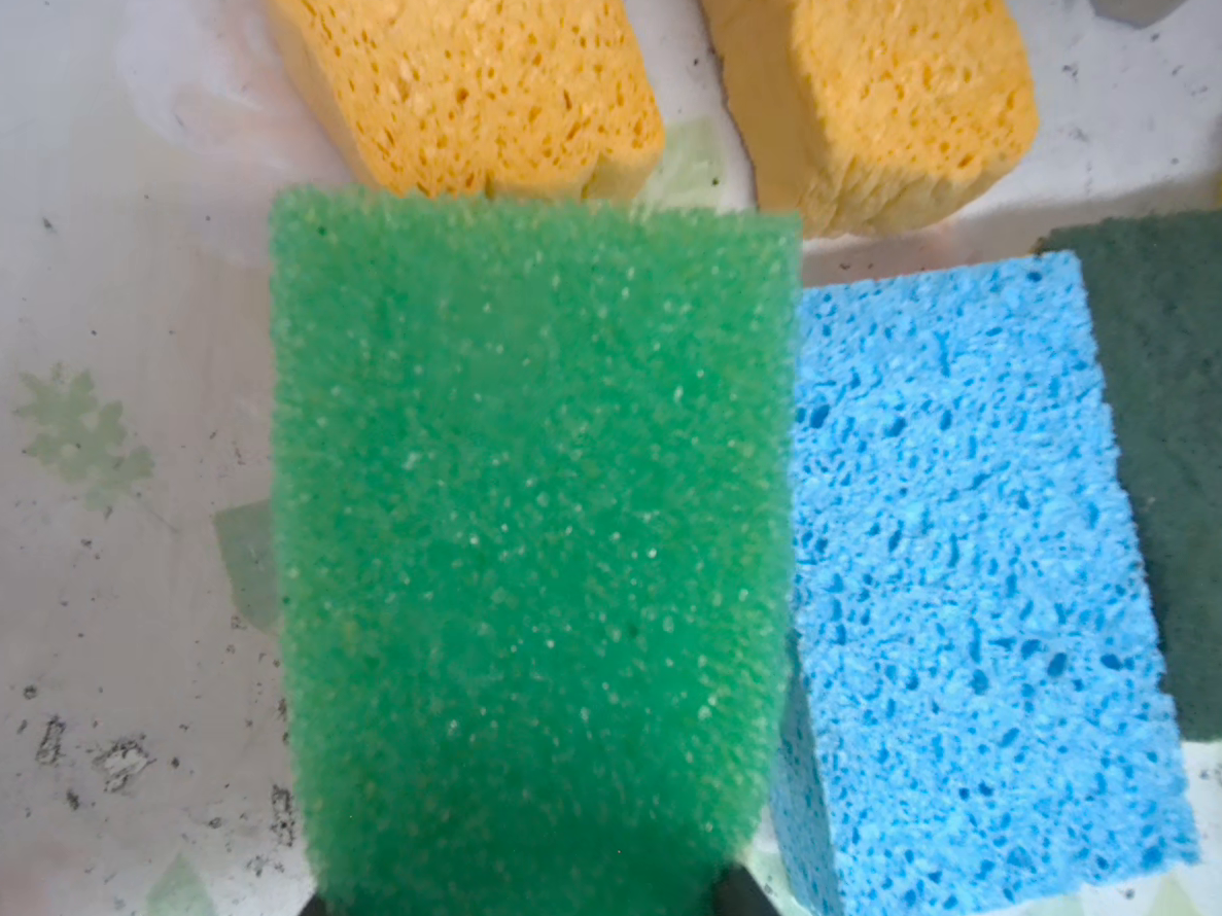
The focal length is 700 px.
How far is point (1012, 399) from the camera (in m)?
0.143
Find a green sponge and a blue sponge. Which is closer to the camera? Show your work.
Green sponge: at (533, 366), depth ≈ 8.8 cm
Blue sponge: at (979, 761), depth ≈ 13.8 cm
Compare the depths: 8.8 < 13.8
Closer: green sponge
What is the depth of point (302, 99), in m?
0.166
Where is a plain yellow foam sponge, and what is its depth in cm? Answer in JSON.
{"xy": [869, 44], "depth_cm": 14.6}
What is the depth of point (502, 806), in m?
0.086
